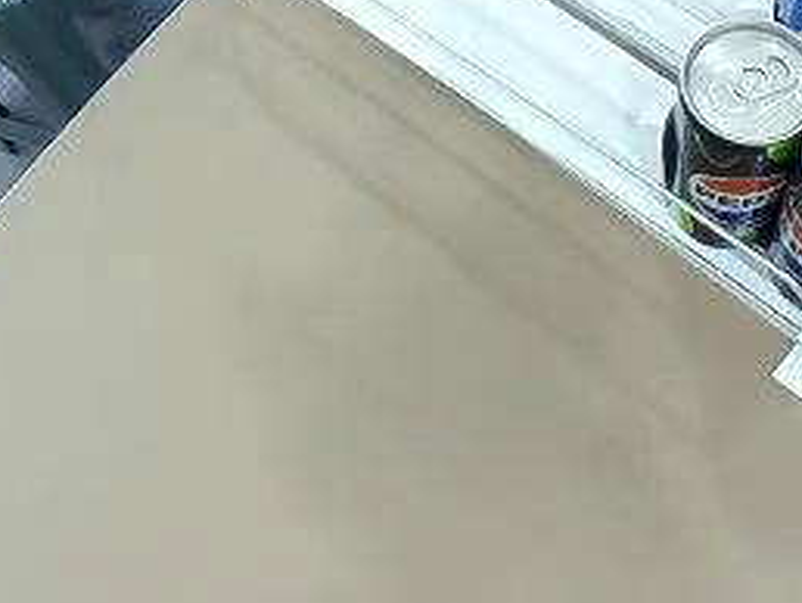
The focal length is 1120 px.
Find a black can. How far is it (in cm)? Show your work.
Location: (750, 88)
Endpoints: (675, 110), (794, 154)
Size in the image = sqrt((794 - 675)**2 + (154 - 110)**2) = 127 px
Physical size ~ 4.7 cm
Distance from the camera = focal length * physical size / size in the image = 1120 * 4.7 / 127 = 41.4 cm
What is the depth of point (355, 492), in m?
0.499
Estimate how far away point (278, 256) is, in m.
0.534
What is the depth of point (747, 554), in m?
0.466
